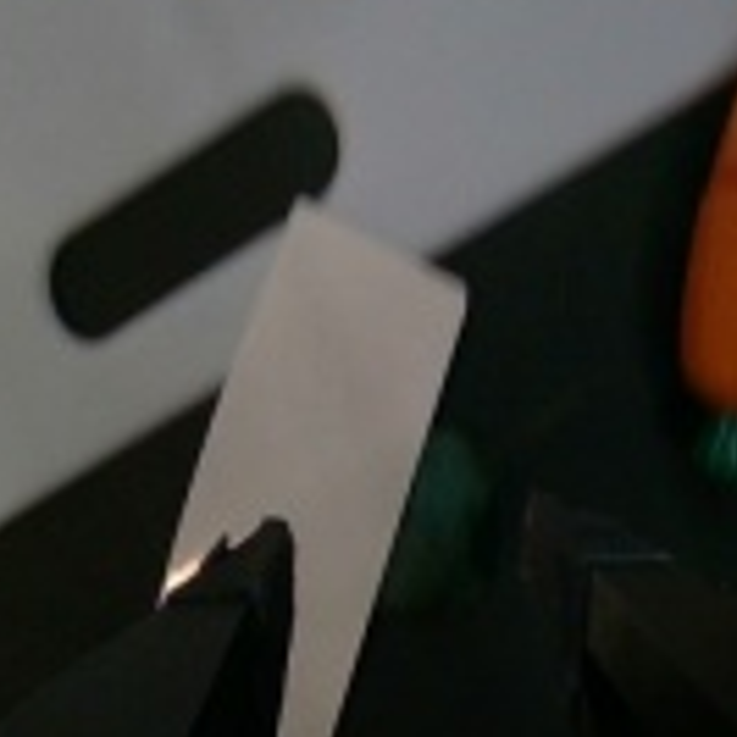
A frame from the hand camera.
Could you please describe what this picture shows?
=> A dim, blurry close-up shows a pale flat strip by a dark gripper, with a pale board that has a rounded slot behind it and an orange object with a bit of green at the right edge.
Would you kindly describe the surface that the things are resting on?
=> They appear to be on a very dark surface in dim light.
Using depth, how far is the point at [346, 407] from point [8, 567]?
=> 101 millimetres.
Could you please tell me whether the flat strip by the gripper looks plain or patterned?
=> Plain, no clear pattern
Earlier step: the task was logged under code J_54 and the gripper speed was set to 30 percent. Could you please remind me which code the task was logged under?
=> The task was logged under code J_54.
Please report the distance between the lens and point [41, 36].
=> 234 millimetres.
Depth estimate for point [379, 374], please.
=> 232 millimetres.
